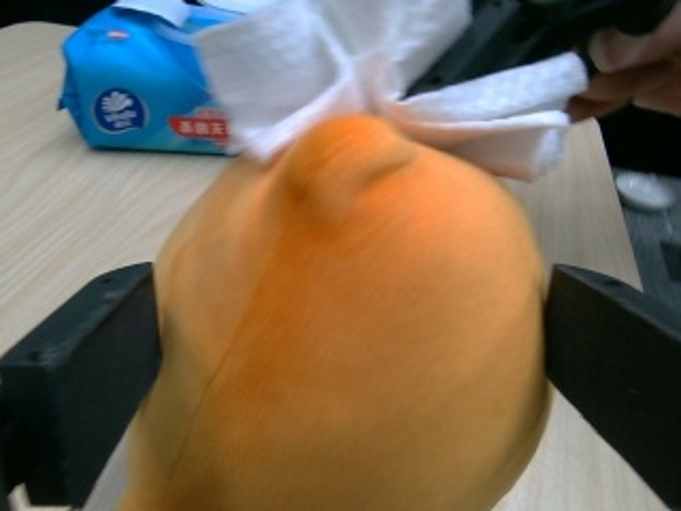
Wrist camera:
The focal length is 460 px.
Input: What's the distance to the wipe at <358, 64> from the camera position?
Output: 4.0 inches
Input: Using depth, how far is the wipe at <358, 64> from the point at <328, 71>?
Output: 0.3 inches
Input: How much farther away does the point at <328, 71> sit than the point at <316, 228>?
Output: 0.9 inches
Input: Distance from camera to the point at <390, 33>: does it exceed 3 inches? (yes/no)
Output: Yes
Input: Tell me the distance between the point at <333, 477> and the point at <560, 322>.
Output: 2.1 inches
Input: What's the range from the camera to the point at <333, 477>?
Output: 3.1 inches
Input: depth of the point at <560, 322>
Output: 3.6 inches
